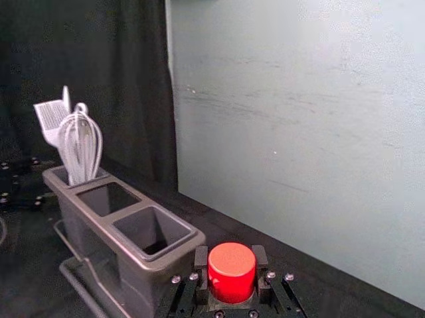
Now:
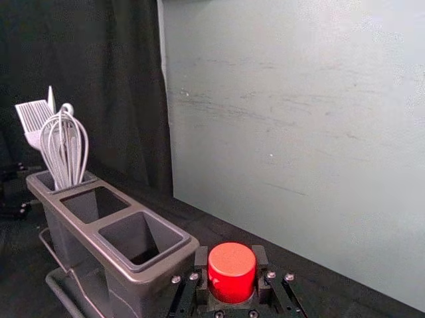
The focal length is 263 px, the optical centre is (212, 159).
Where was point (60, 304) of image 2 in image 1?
[74, 291]
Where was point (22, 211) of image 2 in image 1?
[37, 203]
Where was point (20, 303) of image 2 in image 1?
[38, 289]
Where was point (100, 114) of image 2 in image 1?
[108, 110]
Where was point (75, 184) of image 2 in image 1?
[89, 179]
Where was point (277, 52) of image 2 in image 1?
[282, 51]
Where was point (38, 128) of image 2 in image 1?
[55, 126]
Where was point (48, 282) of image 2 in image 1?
[61, 270]
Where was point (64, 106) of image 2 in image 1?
[79, 105]
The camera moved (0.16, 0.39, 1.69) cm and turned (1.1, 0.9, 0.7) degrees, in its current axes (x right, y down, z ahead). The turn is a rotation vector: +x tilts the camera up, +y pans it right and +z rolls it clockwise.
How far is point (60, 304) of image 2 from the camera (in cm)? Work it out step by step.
Match in image 1: (74, 291)
Lens distortion: small
With the camera's turn undone = (74, 291) rotated by (-1.1, -0.9, -0.7) degrees = (69, 300)
Disparity in x = 69 - 60 = 9 px, too small to triangulate
Depth: about 33.4 cm
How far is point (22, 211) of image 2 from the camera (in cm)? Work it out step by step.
Match in image 1: (37, 203)
Lens distortion: small
With the camera's turn undone = (37, 203) rotated by (-1.1, -0.9, -0.7) degrees = (31, 211)
Disparity in x = 31 - 22 = 9 px, too small to triangulate
Depth: about 36.6 cm
